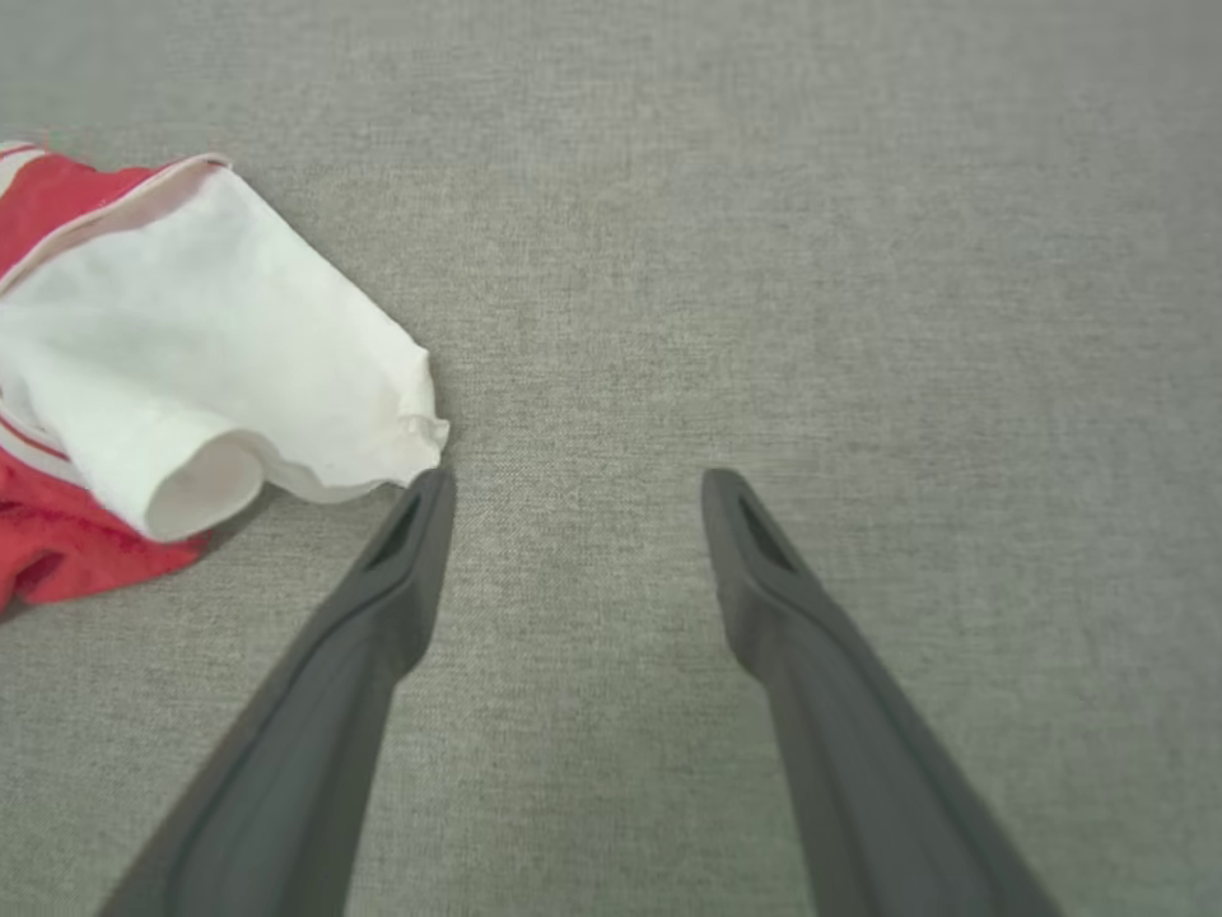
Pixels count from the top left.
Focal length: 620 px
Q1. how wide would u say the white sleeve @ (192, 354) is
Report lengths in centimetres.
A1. I'd say 9.8 cm.

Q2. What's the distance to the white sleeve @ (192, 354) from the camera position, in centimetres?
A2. Close to 15.6 cm.

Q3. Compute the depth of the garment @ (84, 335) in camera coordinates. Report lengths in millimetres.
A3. Depth: 139 mm.

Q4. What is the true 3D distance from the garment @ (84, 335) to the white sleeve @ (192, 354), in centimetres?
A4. Roughly 2.3 cm.

